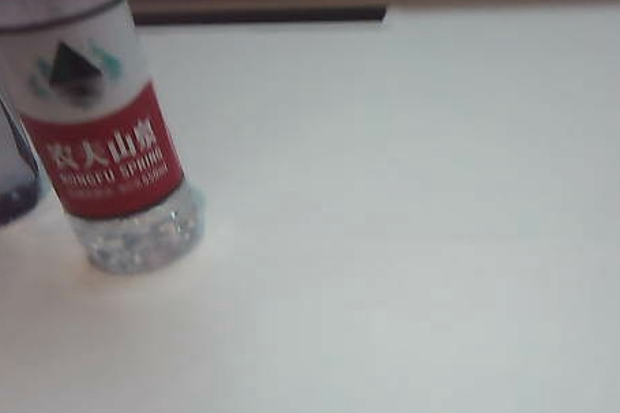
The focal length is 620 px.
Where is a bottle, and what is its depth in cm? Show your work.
Location: (102, 131)
Edges: (24, 127), (152, 83)
Apparent size = sqrt((152 - 24)^2 + (127 - 83)^2) = 135 px
Actual size: about 5.9 cm
Depth = focal length * actual size / apparent size = 620 * 5.9 / 135 = 27.1 cm
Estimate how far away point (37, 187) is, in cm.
39.5
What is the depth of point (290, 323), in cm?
29.2
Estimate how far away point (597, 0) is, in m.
0.596
